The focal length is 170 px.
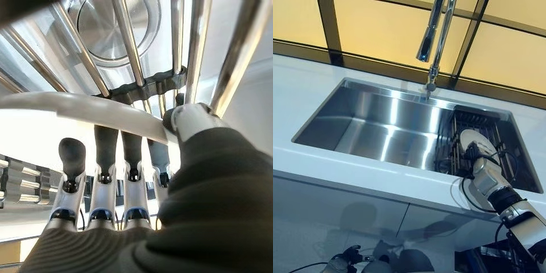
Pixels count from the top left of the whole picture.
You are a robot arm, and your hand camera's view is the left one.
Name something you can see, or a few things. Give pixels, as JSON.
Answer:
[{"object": "plate", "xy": [25, 122]}]

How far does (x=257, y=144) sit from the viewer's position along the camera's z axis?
320 millimetres

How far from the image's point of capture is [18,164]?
186 millimetres

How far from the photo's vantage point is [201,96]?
1.176 ft

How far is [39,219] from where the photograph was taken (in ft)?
0.84

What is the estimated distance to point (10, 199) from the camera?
0.17 m

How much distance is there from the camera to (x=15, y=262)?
1.560 ft
